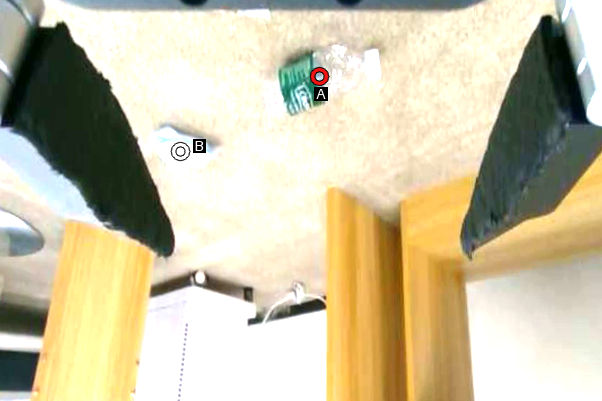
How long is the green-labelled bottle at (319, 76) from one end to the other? About 15.2 cm.
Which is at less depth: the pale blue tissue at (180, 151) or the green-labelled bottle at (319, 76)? The green-labelled bottle.
